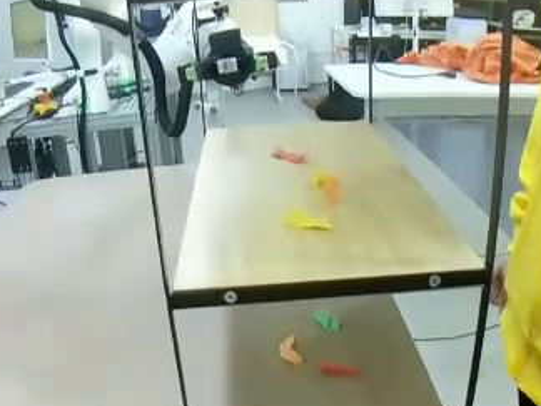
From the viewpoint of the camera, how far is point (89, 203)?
1.128 m

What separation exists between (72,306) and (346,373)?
378 mm

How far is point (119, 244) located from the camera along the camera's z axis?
0.894 m

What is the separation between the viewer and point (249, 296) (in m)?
0.392

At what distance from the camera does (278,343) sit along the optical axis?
1.906 ft

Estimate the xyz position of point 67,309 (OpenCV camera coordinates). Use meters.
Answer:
(-0.254, 0.129, 0.721)

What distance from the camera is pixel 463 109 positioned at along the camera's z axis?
137.2 cm

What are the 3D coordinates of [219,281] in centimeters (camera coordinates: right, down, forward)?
(-3.4, 5.1, 39.9)

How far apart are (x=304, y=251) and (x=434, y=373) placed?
184mm

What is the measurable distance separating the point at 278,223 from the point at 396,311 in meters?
0.203

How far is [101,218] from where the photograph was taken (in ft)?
3.385

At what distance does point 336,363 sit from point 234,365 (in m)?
0.097

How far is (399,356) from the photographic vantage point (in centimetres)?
52.7

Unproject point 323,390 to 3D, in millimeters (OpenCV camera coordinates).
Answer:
(45, 159, 500)

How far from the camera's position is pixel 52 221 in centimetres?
107.0

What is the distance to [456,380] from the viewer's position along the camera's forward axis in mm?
484
